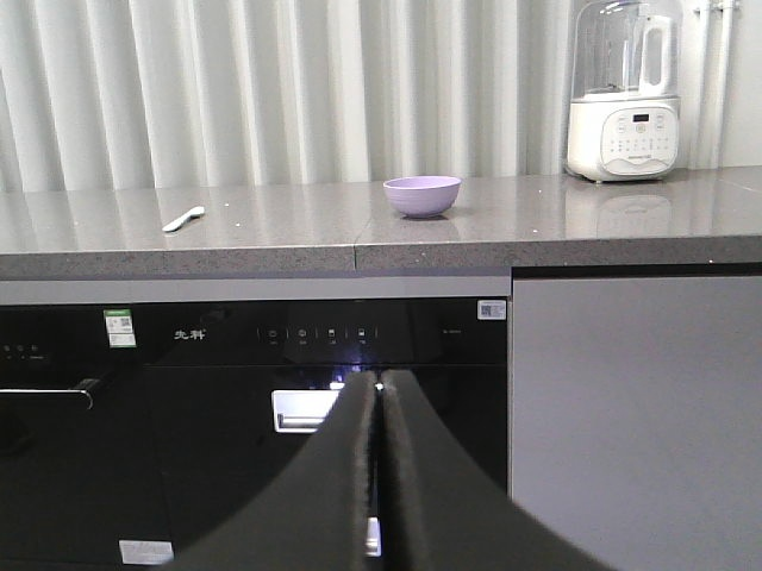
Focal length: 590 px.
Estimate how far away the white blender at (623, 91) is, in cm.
128.8
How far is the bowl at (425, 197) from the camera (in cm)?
98.3
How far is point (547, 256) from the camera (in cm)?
82.7
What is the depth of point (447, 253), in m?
0.843
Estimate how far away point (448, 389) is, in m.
0.922
